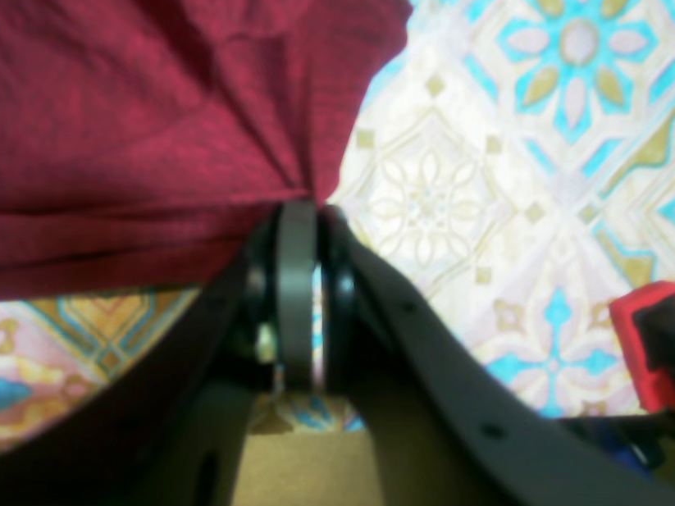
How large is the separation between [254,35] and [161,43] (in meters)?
0.03

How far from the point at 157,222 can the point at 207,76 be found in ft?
0.16

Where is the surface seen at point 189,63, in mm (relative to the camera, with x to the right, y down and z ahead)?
(-48, -61, 142)

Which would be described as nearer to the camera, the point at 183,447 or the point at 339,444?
the point at 183,447

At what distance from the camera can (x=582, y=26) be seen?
187 millimetres

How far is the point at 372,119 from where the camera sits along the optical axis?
0.571ft

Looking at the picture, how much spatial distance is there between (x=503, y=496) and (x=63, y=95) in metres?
0.16

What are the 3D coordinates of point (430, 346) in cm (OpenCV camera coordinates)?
(1.5, 1.5, 7.4)

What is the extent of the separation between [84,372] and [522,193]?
7.30 inches

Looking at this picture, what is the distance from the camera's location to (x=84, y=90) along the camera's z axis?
5.50 inches

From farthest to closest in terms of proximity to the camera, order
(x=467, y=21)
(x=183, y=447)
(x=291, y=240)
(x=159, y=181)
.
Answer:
(x=467, y=21) → (x=159, y=181) → (x=291, y=240) → (x=183, y=447)

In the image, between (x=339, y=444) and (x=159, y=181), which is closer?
(x=159, y=181)

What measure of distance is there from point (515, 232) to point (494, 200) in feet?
0.05

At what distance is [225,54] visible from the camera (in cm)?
14.0

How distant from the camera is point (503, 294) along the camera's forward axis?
19.2 centimetres

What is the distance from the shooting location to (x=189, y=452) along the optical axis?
6.2 centimetres

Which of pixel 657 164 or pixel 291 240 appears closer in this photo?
pixel 291 240

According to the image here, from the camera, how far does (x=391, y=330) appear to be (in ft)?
0.26

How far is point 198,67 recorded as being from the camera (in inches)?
5.61

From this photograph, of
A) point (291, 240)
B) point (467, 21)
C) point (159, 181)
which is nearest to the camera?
point (291, 240)

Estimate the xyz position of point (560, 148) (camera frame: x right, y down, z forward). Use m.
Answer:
(0.090, -0.043, 0.190)

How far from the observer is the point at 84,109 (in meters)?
0.14

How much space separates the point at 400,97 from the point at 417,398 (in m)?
0.14
